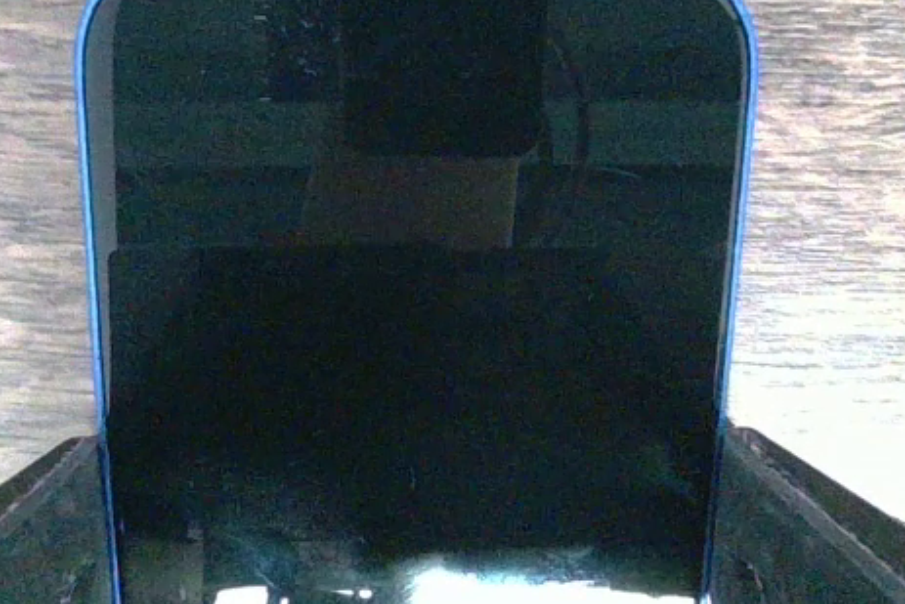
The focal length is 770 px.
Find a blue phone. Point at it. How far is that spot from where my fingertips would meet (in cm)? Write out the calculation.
Where the fingertips would meet: at (411, 479), depth ≈ 9.5 cm
Blue phone: at (413, 194), depth ≈ 8.5 cm
Forward = object depth - fingertip depth = 8.5 - 9.5 = -1.0 cm
Right of the fingertips ≈ 0.0 cm
Down from the fingertips ≈ -3.5 cm
Straight-line distance = √(forward² + right² + down²) = √((-1.0)² + 0.0² + (-3.5)²) = 3.6 cm
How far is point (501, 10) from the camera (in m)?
0.082
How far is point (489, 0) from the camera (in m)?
0.082
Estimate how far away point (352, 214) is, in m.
0.085
